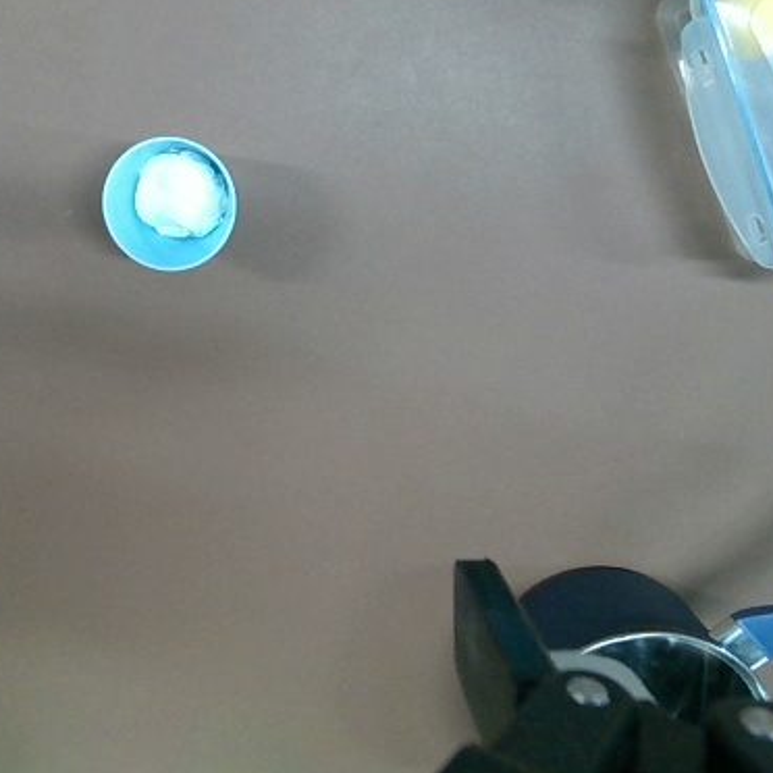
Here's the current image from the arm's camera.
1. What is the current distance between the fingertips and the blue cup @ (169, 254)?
Roughly 360 mm
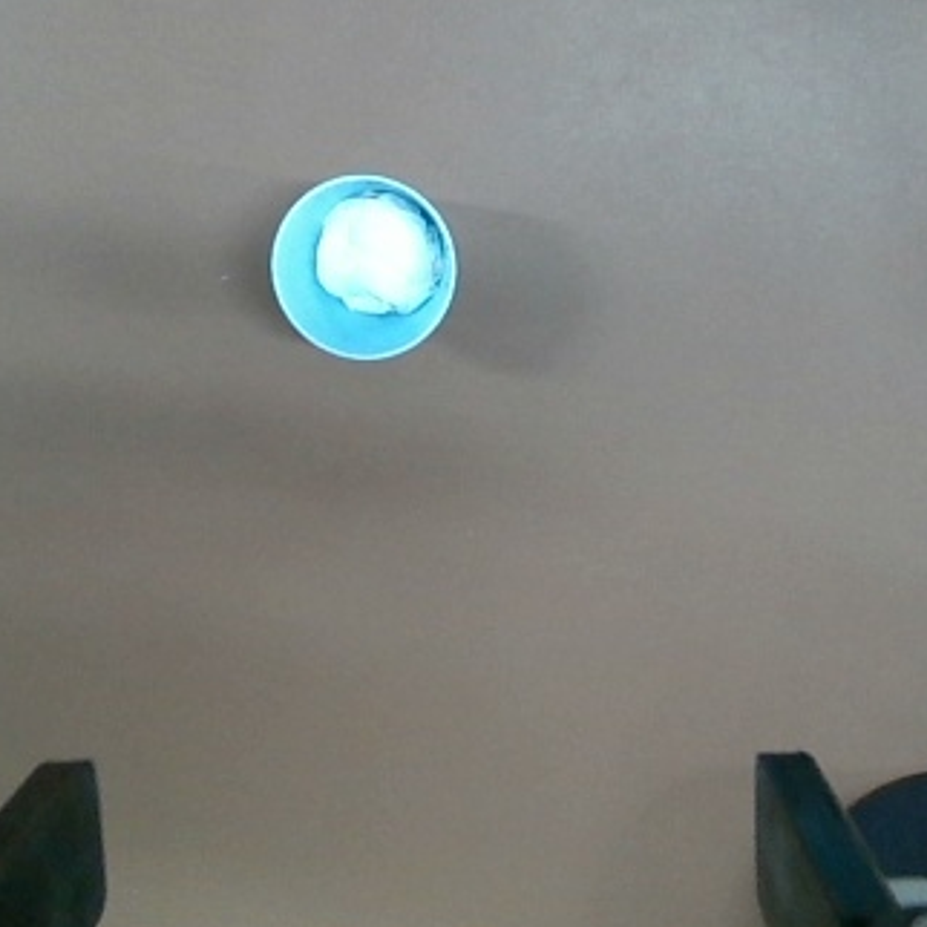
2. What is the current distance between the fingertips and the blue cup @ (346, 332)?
Roughly 363 mm
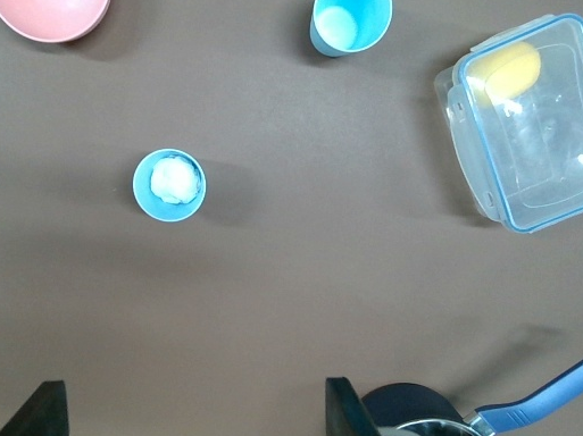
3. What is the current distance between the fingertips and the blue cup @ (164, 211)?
Roughly 362 mm
